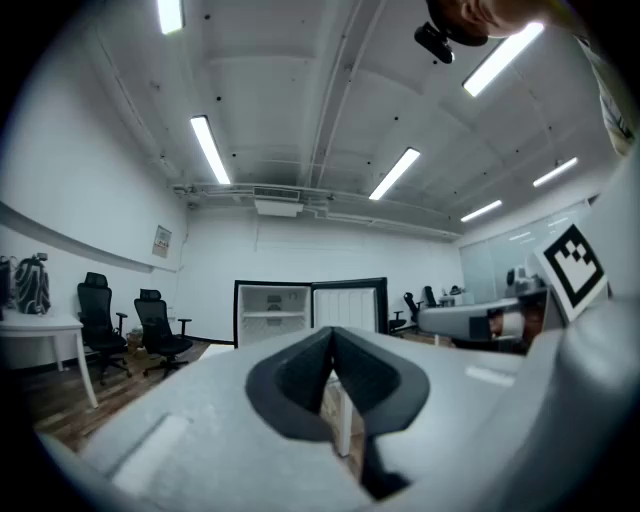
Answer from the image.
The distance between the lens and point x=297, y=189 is 2.67 m.
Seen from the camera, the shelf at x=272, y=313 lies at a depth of 0.86 m.
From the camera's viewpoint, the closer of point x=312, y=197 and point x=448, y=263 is point x=312, y=197.
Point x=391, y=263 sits 3.81 m from the camera.
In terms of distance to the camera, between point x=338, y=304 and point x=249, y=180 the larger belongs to point x=249, y=180.
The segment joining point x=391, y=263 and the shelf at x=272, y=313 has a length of 3.63 m.
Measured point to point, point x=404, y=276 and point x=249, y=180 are 4.51 m apart.
